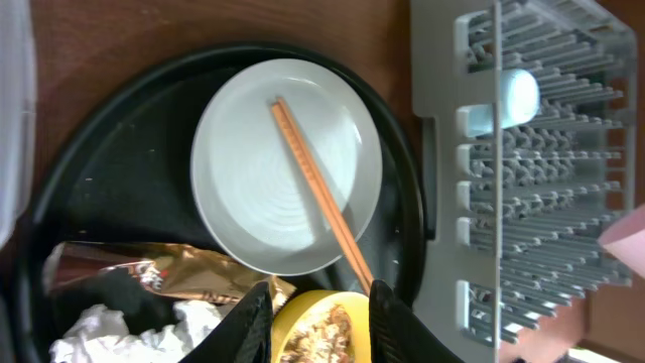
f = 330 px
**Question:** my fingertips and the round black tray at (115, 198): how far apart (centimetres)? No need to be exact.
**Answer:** 19 centimetres

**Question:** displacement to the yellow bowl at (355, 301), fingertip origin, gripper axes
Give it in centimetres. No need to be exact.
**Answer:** right by 3 centimetres; down by 16 centimetres; forward by 15 centimetres

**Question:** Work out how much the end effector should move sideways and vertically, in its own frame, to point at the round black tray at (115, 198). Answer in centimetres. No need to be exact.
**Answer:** left by 14 centimetres; down by 4 centimetres

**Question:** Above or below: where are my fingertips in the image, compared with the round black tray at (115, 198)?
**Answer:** below

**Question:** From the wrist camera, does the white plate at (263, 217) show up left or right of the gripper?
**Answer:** left

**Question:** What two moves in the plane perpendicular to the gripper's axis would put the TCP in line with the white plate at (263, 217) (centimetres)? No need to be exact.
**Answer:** left by 5 centimetres; down by 8 centimetres

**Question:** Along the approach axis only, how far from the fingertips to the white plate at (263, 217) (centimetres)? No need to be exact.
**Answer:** 17 centimetres

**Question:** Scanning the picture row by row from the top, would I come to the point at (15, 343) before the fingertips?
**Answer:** no

